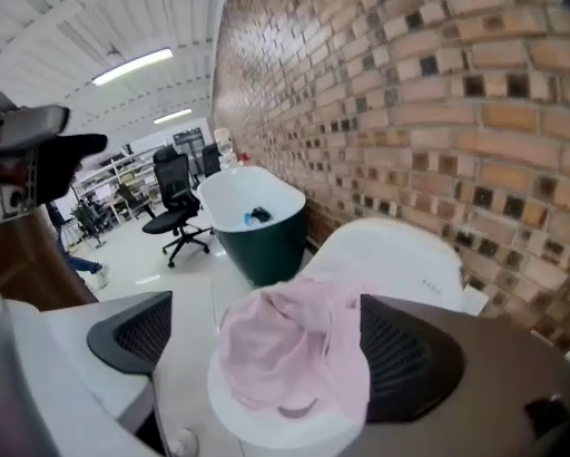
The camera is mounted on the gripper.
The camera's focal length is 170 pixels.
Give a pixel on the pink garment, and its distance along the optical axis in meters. (291,352), 0.28 m
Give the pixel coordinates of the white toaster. This image doesn't seem to have a white toaster in it.
